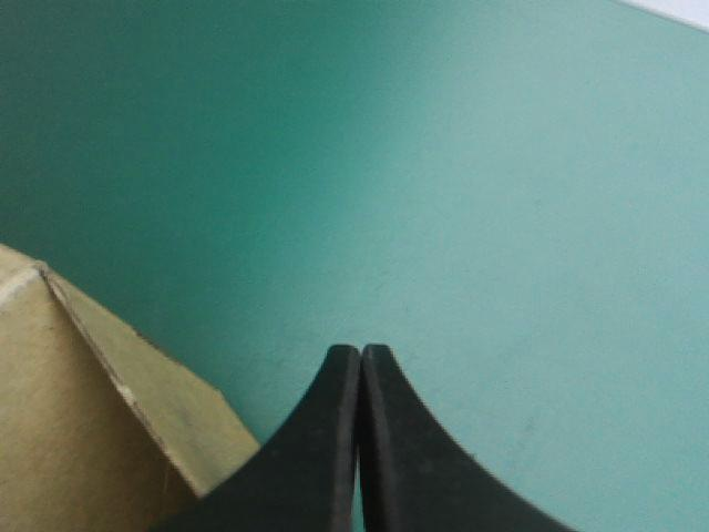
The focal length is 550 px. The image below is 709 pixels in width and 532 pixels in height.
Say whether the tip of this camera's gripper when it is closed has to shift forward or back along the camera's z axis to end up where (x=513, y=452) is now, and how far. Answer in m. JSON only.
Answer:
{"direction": "forward", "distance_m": 0.186}

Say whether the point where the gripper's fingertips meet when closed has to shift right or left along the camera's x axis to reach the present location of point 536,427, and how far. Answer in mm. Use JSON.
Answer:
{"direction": "right", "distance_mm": 103}

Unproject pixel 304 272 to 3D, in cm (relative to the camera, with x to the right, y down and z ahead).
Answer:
(-3.2, 2.1, 35.4)

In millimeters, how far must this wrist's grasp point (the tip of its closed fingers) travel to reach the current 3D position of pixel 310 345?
215

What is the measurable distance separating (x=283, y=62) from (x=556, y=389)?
0.306 metres

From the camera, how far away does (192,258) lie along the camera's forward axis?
0.357 metres

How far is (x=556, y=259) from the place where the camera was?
14.12 inches

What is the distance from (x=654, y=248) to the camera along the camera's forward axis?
0.362 meters

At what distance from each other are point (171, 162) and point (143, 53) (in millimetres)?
107

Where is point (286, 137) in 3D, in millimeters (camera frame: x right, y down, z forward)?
(-49, -75, 399)

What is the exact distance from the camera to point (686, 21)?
1.474ft

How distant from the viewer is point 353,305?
34.4 centimetres

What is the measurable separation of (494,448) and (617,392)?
8.1 cm

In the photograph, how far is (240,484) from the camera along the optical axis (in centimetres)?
6.9

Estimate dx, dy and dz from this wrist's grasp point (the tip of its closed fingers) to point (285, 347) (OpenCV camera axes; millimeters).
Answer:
(-43, 33, 210)

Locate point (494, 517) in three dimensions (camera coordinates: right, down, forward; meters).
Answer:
(0.016, 0.031, 0.062)

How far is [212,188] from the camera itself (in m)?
0.380

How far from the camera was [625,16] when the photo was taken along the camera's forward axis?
0.451 metres

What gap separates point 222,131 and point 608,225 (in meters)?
0.278

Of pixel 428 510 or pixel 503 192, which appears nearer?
pixel 428 510

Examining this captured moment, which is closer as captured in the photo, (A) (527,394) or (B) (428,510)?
(B) (428,510)

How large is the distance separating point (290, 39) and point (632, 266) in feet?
0.995

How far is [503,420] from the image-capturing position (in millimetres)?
315

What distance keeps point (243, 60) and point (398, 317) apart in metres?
0.239

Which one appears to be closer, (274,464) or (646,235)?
(274,464)
